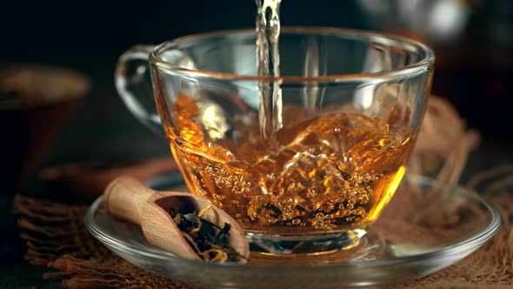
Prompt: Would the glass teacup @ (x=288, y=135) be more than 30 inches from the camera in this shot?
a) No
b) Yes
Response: a

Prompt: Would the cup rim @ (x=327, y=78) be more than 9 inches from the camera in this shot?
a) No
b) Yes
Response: b

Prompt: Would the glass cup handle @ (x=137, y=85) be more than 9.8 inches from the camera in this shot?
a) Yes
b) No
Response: a

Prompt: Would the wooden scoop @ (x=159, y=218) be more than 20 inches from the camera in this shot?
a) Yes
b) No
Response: b

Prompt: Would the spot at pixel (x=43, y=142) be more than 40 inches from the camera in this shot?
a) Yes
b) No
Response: b

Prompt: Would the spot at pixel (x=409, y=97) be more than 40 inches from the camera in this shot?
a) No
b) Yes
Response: a

